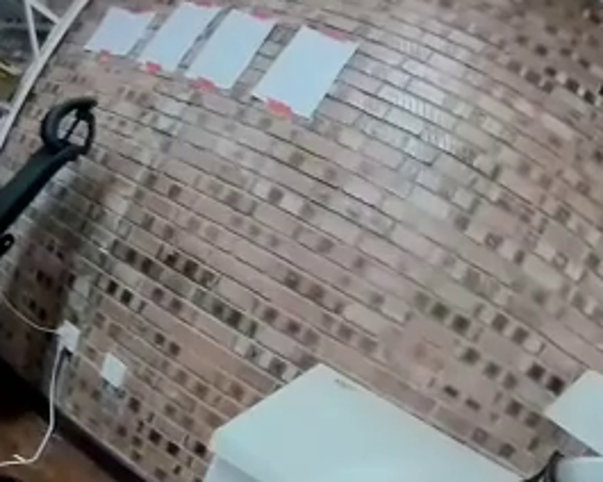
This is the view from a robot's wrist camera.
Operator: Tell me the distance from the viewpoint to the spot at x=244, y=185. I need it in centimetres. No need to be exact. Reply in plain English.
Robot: I'd say 110 cm.
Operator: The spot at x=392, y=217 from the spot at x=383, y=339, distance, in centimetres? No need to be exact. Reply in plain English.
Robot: Straight line: 34 cm.
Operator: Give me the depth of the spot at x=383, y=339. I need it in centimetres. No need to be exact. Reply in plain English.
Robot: The depth is 89 cm.
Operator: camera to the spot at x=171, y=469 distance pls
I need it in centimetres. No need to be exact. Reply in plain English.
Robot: It's roughly 97 cm from the lens.
